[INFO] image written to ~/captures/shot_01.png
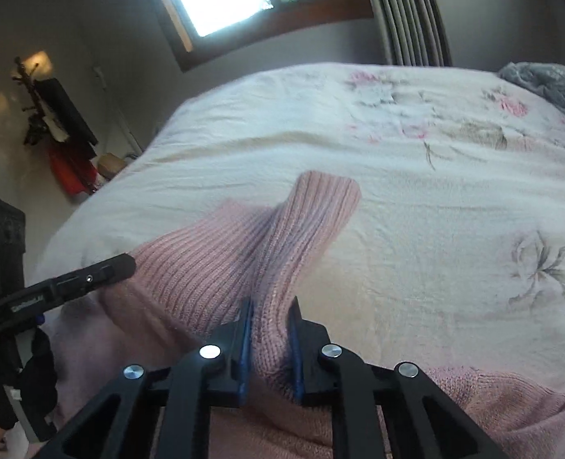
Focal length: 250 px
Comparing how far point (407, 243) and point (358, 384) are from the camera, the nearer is point (358, 384).
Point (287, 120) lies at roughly 45.9 centimetres from the camera.
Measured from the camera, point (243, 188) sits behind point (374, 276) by 11.6 centimetres.
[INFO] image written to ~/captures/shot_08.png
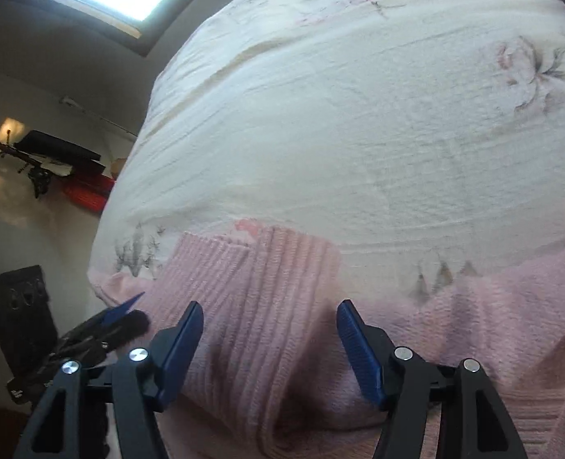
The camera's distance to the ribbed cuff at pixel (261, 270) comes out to 12.7 centimetres.
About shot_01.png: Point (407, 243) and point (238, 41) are 167.4 centimetres apart.
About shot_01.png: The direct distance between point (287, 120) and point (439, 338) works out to 44.2 centimetres.
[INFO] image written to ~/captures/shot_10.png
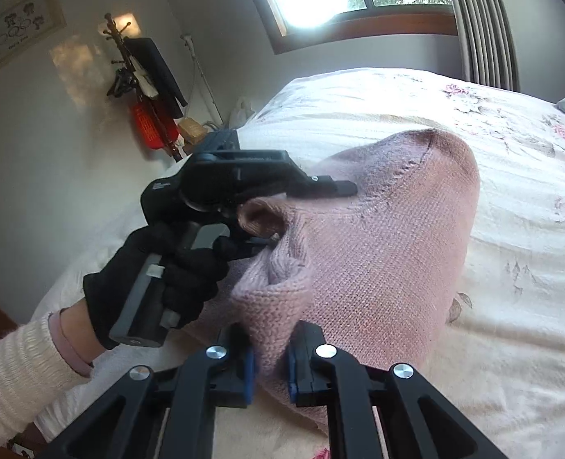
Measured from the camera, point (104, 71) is 134.7 centimetres away.
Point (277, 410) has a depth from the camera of 17.6 centimetres.
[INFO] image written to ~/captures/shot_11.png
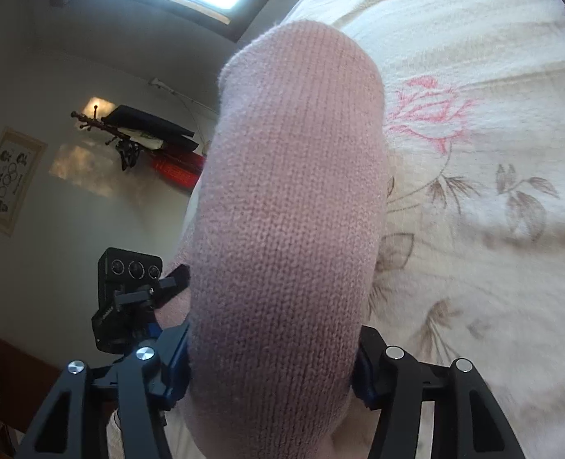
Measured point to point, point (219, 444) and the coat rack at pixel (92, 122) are 222.4 centimetres apart.
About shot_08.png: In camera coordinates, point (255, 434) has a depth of 9.6 centimetres.
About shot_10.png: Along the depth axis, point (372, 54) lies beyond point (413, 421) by 124.7 centimetres.
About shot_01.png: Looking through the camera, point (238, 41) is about 127.5 centimetres away.
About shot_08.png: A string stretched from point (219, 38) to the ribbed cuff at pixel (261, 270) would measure 56.8 centimetres.
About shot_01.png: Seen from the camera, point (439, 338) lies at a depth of 14.2 centimetres.
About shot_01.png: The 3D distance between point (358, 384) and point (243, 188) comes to 27.6 centimetres.
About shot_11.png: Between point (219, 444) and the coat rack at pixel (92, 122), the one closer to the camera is point (219, 444).
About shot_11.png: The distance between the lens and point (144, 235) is 191.8 centimetres.
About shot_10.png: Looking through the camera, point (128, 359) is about 23.7 centimetres away.
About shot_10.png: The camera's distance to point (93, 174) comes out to 158.2 centimetres.
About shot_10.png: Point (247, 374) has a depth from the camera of 7.0 centimetres.
